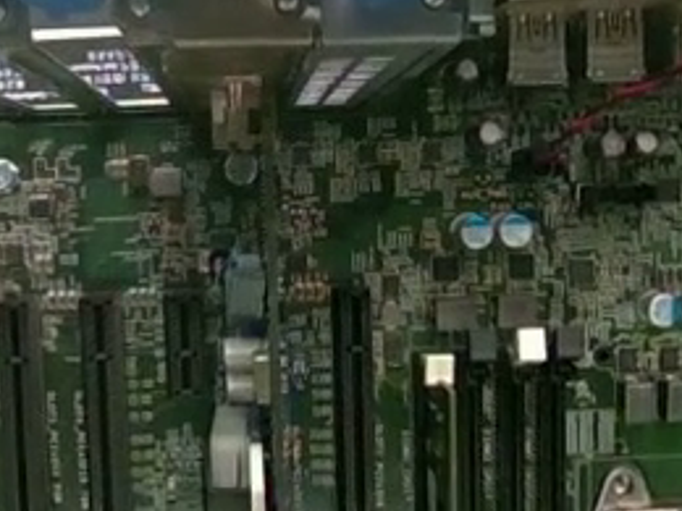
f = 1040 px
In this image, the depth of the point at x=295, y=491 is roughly 10.1 inches.
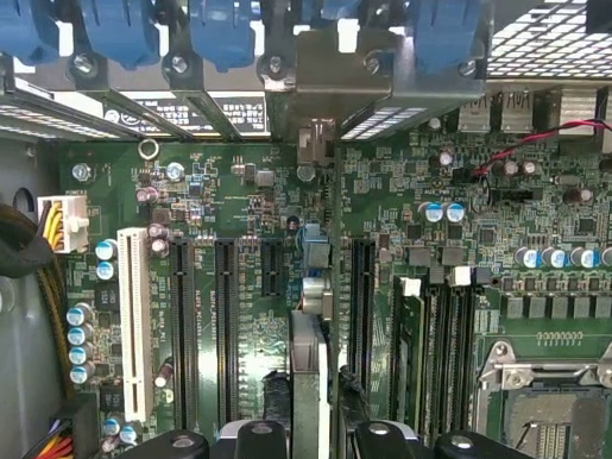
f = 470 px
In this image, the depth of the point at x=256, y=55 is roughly 3.8 inches.
